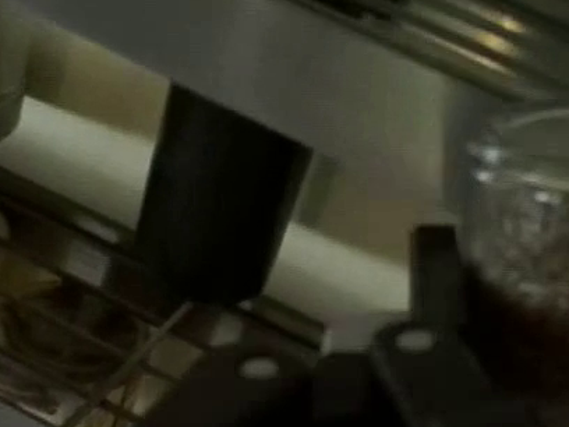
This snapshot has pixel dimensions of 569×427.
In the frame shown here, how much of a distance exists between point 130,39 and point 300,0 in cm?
3.4

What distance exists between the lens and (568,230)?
0.135 m

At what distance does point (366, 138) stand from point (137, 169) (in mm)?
144

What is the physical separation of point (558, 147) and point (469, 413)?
5.5 centimetres

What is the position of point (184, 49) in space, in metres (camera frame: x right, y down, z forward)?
(-0.019, -0.031, 0.197)

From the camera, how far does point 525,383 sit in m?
0.145

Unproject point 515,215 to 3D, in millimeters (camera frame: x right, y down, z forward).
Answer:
(32, 0, 139)

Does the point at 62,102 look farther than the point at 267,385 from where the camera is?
Yes

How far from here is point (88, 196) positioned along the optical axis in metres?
0.331

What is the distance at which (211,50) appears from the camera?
195 mm

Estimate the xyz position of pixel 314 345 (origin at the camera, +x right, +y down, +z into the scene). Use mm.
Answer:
(10, 40, 315)

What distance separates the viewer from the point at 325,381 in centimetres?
12.5

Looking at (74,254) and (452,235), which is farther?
(74,254)

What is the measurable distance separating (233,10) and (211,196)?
2.79 inches

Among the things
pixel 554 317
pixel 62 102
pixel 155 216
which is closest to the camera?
pixel 554 317

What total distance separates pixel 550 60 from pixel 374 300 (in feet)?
0.344

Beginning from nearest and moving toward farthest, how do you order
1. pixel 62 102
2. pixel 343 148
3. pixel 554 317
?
1. pixel 554 317
2. pixel 343 148
3. pixel 62 102

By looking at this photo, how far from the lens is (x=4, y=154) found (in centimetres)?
33.6

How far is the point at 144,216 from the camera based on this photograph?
266mm

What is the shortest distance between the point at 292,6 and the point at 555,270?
0.249ft

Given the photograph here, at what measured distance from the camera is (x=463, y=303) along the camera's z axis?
0.449 feet

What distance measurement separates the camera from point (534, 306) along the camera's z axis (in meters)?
0.140

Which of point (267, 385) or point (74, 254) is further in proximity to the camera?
point (74, 254)
